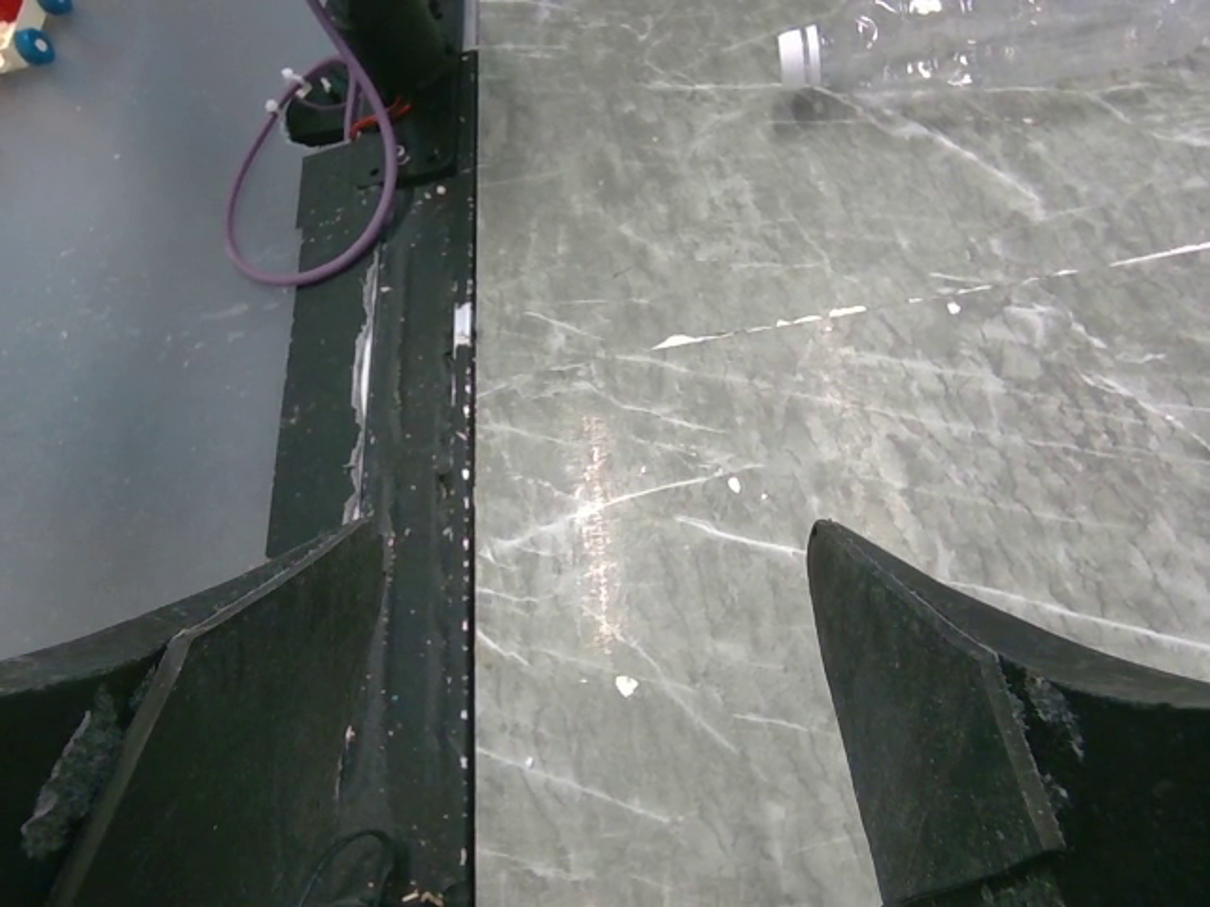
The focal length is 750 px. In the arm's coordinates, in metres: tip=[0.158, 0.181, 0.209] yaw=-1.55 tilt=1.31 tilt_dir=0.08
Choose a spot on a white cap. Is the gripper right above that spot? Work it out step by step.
White cap: at (800, 42)
Going straight down, the gripper lands at: (706, 676)
Gap right in the image ≈ 0.072 m
Gap up in the image ≈ 0.326 m
Image right, in the arm's axes = (cos(yaw), sin(yaw)) = (cos(-1.55), sin(-1.55)) = (0.021, -1.000)
Image up, in the arm's axes = (-sin(yaw), cos(yaw)) = (1.000, 0.021)
Move = gap right · image right + gap up · image up = 0.072 · (0.021, -1.000) + 0.326 · (1.000, 0.021) = (0.328, -0.065) m
Goal = tip + move = (0.158, 0.181) + (0.328, -0.065) = (0.486, 0.116) m
Distance to move = √(0.328² + (-0.065)²) = 0.334 m
Lined up (within 0.02 m)? 0.334 ≥ 0.02, so no
